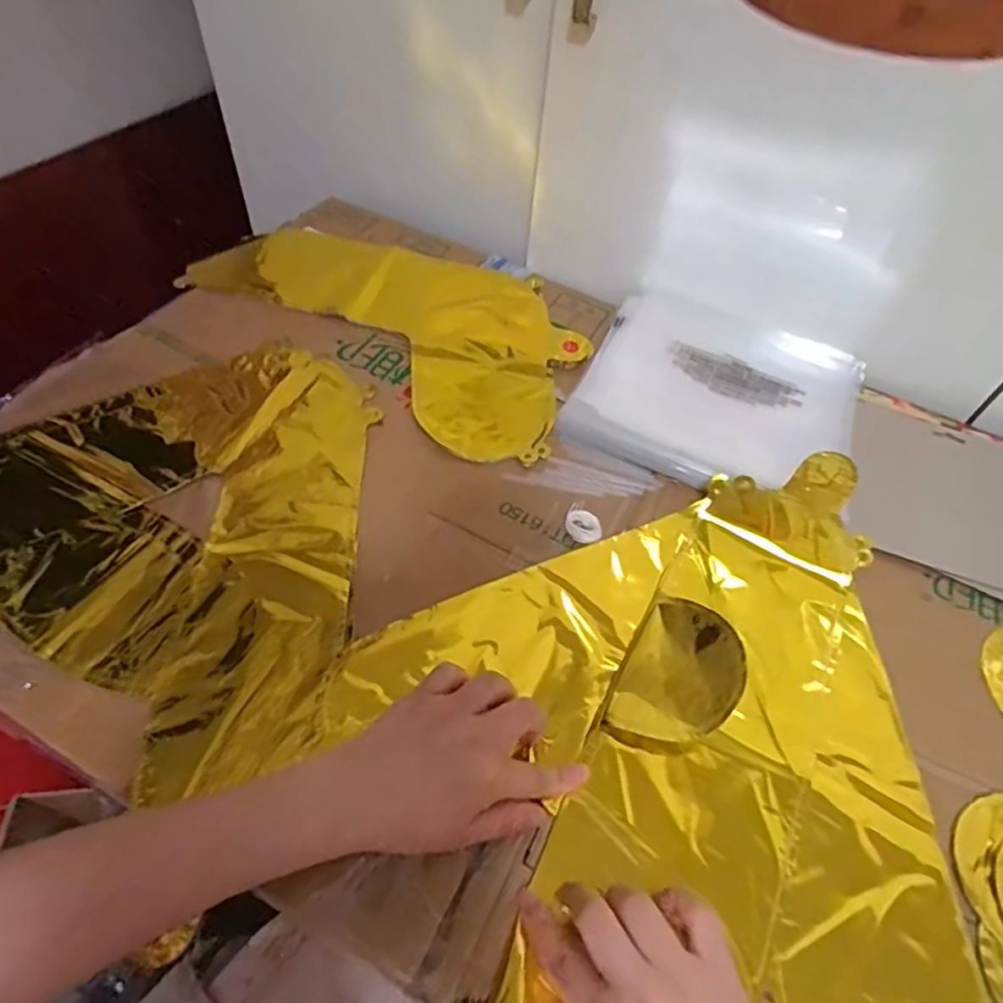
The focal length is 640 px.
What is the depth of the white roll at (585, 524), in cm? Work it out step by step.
Edges: (563, 527), (601, 527)
True span ≈ 2.8 cm
Span in the image = 601 − 563 = 38 px
Distance from the camera = focal length × true span / span in the image = 640 × 2.8 / 38 = 47.2 cm
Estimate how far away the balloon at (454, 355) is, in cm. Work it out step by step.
Edges: (214, 256), (543, 457)
True span ≈ 36.5 cm
Span in the image = √((543 − 214)² + (457 − 256)²) = 386 px
Distance from the camera = focal length × true span / span in the image = 640 × 36.5 / 386 = 60.5 cm
